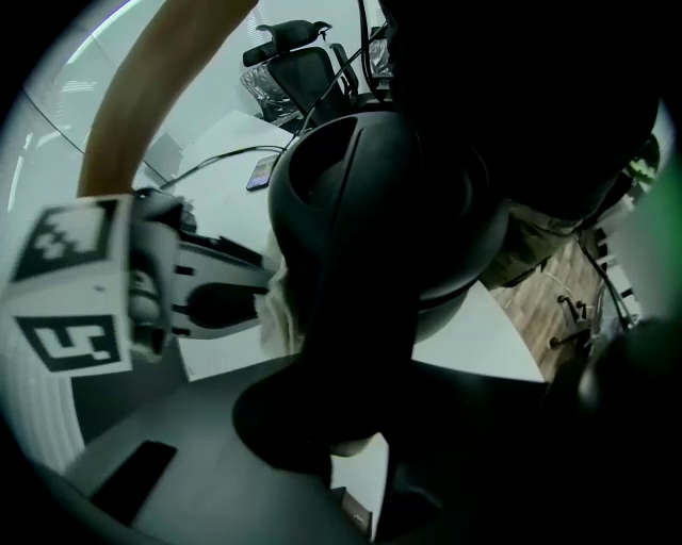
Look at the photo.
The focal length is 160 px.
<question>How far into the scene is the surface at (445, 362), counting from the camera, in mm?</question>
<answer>194</answer>
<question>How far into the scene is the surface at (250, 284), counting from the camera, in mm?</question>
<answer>104</answer>
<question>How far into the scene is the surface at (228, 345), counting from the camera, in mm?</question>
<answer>254</answer>
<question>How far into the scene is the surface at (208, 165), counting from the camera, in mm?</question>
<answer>538</answer>
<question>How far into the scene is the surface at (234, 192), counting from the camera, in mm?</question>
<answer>404</answer>
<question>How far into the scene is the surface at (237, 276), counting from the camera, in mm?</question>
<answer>95</answer>
